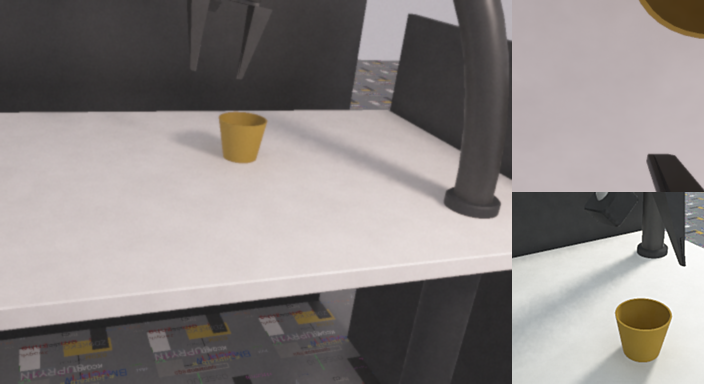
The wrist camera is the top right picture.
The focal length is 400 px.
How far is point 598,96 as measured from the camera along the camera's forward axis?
35.7 centimetres

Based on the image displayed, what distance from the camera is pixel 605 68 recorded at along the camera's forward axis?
33.4 centimetres

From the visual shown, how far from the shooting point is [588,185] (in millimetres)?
448

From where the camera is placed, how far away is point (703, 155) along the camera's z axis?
0.405 metres

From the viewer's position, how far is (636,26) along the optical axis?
30.7 centimetres

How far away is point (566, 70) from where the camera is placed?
337mm
